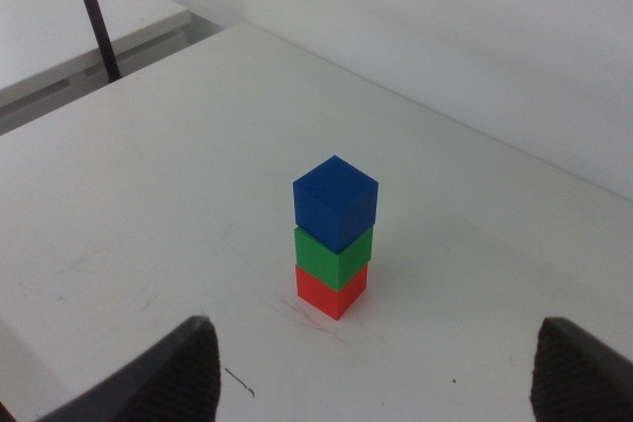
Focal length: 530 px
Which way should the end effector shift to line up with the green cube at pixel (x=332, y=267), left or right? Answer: left
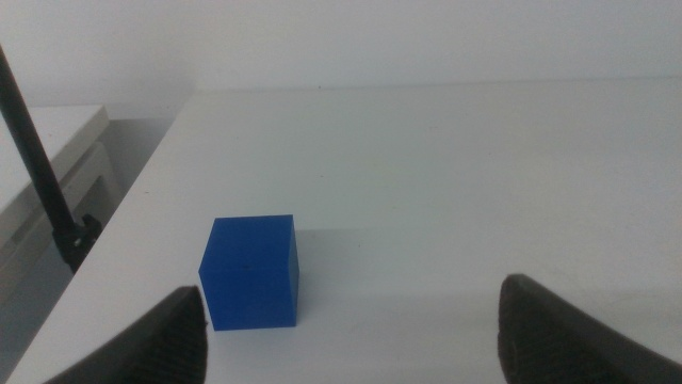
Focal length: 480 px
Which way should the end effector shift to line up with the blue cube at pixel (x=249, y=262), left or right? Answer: left
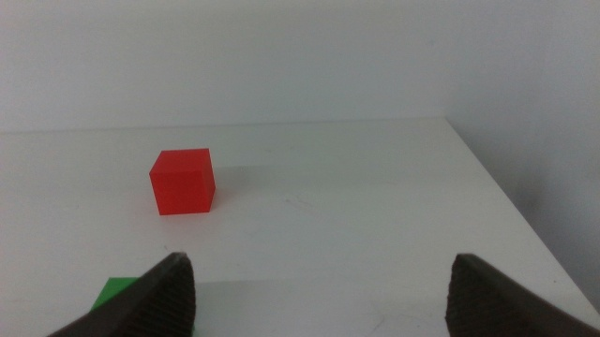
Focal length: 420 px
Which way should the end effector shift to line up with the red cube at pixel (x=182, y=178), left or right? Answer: left
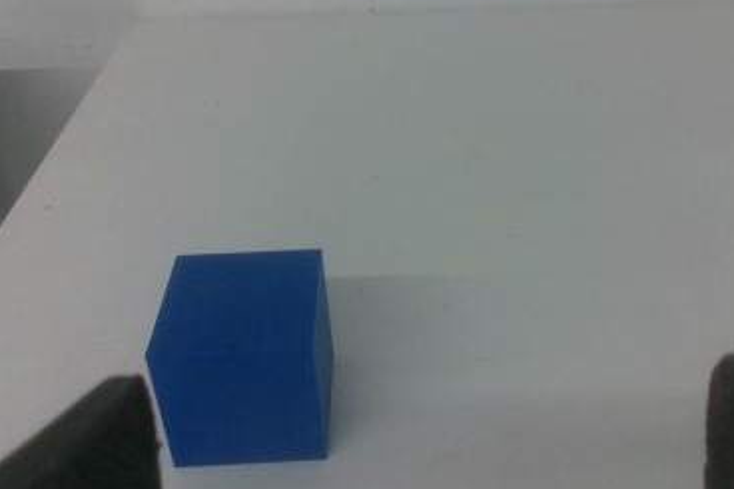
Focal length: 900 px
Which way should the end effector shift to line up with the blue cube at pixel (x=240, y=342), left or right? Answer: left
